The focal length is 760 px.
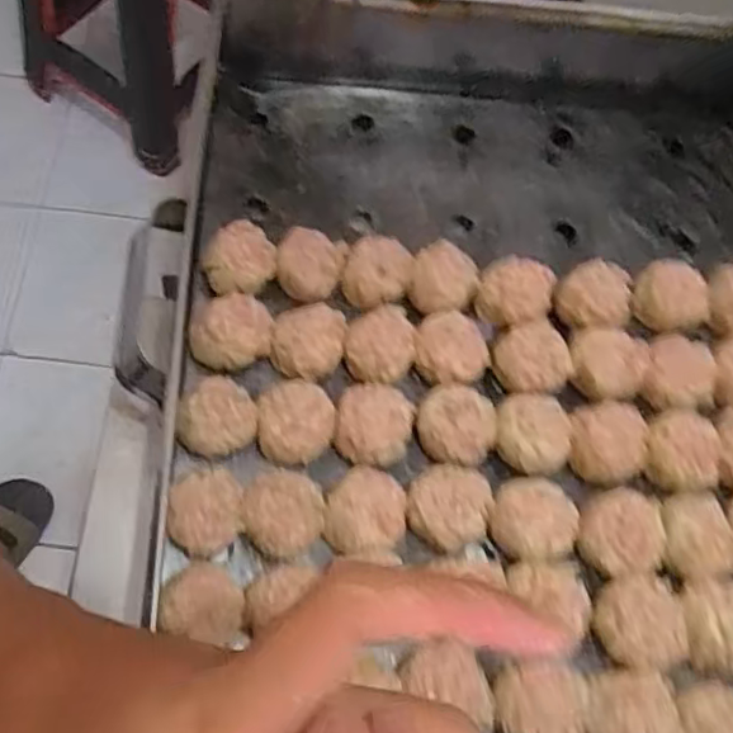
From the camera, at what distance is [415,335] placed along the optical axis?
41.6 centimetres

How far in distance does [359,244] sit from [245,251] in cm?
6.7

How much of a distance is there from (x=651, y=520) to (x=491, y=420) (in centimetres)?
8.7

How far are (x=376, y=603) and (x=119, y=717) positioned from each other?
71 mm

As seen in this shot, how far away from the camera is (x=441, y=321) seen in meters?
0.42

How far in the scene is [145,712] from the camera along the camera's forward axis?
0.18 metres

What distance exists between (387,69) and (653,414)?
254 mm

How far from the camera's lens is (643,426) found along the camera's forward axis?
426 millimetres

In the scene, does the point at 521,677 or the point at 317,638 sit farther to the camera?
the point at 521,677

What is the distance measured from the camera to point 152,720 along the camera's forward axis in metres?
0.18

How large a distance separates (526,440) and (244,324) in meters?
0.16

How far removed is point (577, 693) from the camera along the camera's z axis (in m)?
0.36

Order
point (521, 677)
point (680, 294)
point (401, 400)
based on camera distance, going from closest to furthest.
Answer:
point (521, 677) < point (401, 400) < point (680, 294)

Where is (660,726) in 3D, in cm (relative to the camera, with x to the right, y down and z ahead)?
(12.3, 15.4, 36.1)

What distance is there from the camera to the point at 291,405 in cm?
38.5

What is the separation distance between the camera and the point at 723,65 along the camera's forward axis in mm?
478

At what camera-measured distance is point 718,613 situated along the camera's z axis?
0.39 meters

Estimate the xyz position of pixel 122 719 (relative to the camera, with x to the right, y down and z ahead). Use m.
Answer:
(-0.060, 0.086, 0.183)

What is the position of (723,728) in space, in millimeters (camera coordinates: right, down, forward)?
(150, 155, 365)

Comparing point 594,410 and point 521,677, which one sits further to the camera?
point 594,410

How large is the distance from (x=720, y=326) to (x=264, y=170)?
28.0 centimetres

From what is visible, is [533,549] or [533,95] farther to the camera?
[533,95]

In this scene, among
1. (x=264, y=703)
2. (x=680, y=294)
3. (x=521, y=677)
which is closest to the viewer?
(x=264, y=703)
